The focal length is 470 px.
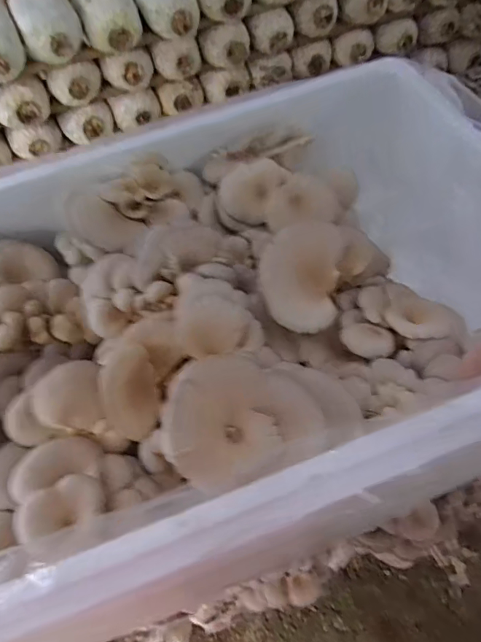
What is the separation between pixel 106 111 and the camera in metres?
1.403

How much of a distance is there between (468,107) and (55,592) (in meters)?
0.542

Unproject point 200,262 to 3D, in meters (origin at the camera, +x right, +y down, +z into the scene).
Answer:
(-0.036, -0.053, 0.421)

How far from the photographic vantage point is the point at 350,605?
115.4 cm

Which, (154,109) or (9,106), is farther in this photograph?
(154,109)

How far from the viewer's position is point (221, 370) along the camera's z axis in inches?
13.00

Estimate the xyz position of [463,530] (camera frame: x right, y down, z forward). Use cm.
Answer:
(59.4, 55.7, 125.4)

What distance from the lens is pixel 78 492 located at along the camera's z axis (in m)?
0.344

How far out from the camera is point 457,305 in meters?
0.499

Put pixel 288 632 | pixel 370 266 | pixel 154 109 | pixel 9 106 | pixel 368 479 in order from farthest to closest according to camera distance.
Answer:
pixel 154 109
pixel 9 106
pixel 288 632
pixel 370 266
pixel 368 479

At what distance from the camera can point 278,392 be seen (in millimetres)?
339

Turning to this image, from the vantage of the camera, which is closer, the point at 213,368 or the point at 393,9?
the point at 213,368

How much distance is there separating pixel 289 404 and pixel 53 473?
184 millimetres

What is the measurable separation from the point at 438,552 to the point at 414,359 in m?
1.090

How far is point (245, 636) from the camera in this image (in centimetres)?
111.0

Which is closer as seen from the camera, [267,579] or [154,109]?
[267,579]

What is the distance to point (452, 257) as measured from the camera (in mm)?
497

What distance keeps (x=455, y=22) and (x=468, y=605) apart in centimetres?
173.8

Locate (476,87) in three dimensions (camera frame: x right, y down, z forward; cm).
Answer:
(85.6, -84.6, 170.3)

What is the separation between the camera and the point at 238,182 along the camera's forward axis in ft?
1.595

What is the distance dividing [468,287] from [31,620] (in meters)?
0.466

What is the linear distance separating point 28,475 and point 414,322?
1.092 feet

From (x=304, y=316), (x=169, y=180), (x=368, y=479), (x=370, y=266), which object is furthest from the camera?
(x=169, y=180)
